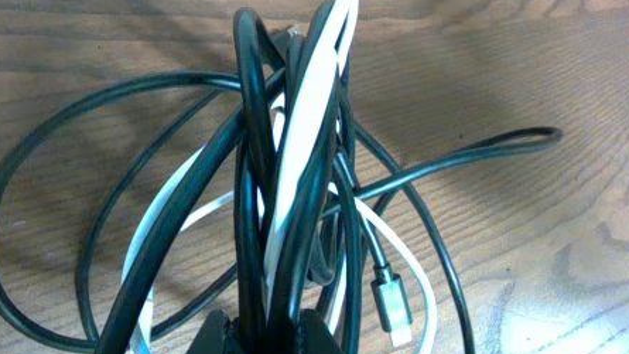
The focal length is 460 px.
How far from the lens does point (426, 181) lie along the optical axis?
30.6cm

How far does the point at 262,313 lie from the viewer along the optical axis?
0.261 feet

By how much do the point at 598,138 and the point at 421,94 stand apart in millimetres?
214

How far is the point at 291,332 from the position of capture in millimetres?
85

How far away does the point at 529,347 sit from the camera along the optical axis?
12.60 inches

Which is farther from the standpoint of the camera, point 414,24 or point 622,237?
point 622,237

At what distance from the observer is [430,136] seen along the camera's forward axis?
0.319m

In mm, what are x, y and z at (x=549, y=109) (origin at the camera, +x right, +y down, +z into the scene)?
(195, -56, 405)

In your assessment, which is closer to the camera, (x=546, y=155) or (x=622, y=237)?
(x=546, y=155)

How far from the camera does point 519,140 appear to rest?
0.371m

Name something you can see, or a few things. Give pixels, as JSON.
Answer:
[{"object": "white cord", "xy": [308, 105]}]

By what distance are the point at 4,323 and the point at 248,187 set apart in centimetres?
14.4

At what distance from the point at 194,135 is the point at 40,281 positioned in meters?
0.096

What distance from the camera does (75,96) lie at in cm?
19.9

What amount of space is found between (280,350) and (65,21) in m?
0.195

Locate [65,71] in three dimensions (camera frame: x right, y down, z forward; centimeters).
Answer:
(-11.4, -4.8, 19.9)

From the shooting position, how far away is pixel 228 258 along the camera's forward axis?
220 mm

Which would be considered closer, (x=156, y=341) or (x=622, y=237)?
(x=156, y=341)
